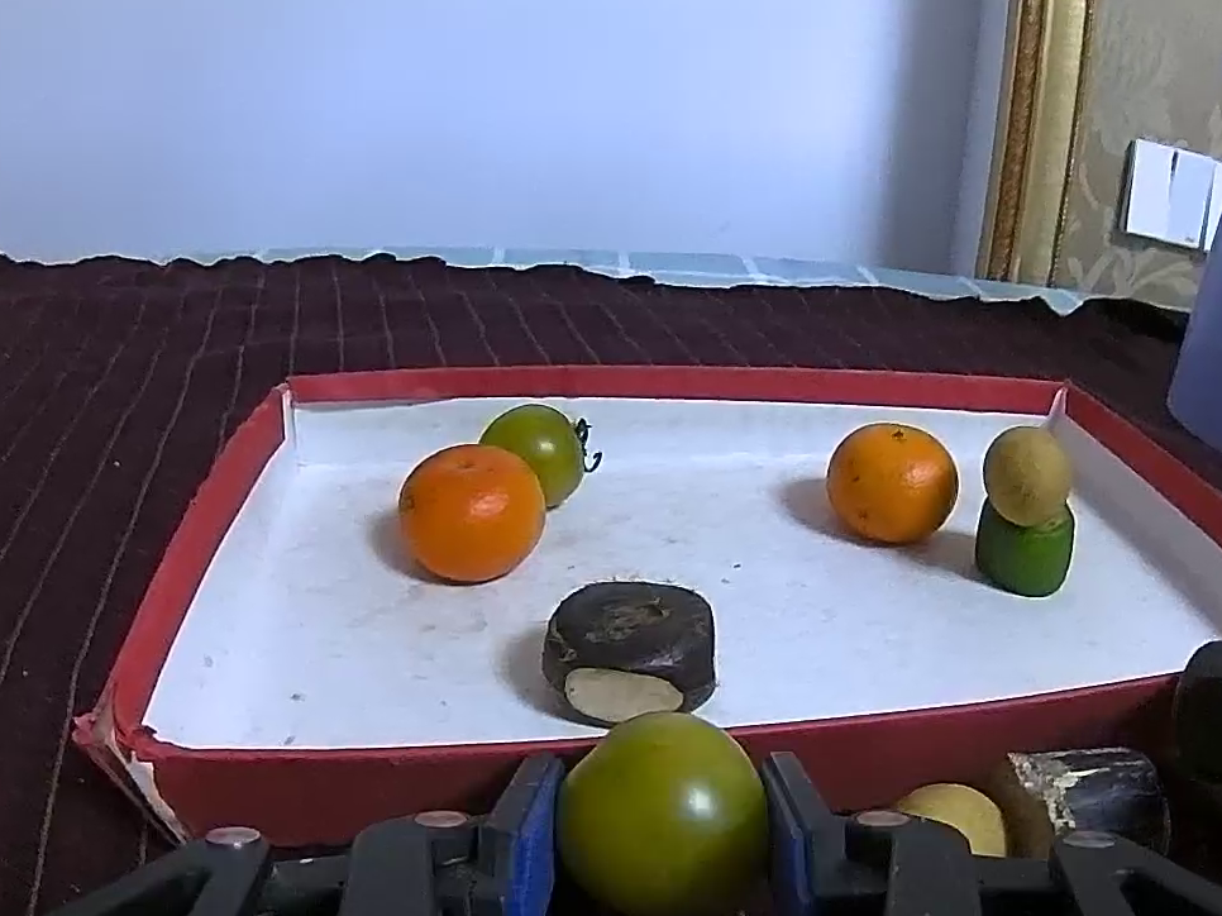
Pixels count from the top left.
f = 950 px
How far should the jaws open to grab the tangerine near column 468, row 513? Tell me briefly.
Looks like 0.043 meters.
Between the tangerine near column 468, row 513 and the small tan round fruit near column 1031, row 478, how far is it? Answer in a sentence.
It comes to 0.162 meters.
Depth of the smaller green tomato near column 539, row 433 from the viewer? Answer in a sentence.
The depth is 0.299 meters.
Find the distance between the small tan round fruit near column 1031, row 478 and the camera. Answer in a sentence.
The depth is 0.262 meters.
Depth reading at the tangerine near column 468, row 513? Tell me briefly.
Maybe 0.261 meters.
